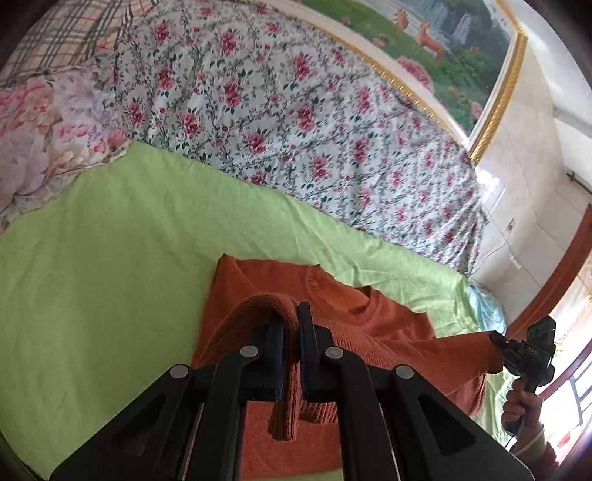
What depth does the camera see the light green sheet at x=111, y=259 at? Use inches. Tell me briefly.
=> Depth: 9.0 inches.
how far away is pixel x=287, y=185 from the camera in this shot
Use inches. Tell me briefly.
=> About 20.0 inches.
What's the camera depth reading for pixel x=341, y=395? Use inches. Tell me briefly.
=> Estimated at 2.3 inches.
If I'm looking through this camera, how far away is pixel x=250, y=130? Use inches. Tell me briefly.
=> I'd say 16.5 inches.
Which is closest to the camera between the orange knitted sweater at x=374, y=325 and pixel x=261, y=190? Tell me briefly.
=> The orange knitted sweater at x=374, y=325.
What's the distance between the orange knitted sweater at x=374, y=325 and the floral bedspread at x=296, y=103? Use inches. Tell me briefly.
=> 18.2 inches
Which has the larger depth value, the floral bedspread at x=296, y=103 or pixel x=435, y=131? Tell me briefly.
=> Pixel x=435, y=131 lies farther out.
